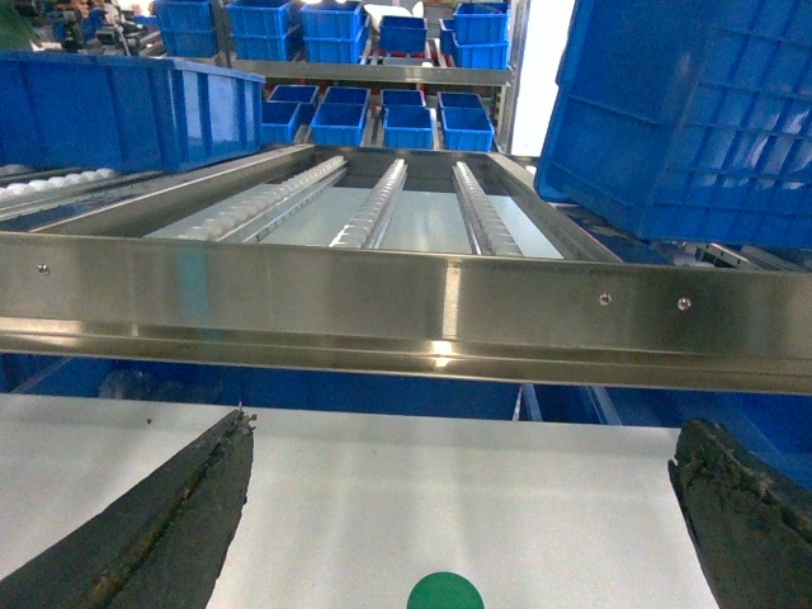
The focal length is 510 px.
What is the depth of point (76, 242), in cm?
35.7
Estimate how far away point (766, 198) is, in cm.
43.4
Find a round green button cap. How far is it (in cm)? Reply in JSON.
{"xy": [444, 591], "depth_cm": 25.1}
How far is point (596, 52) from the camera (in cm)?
47.8
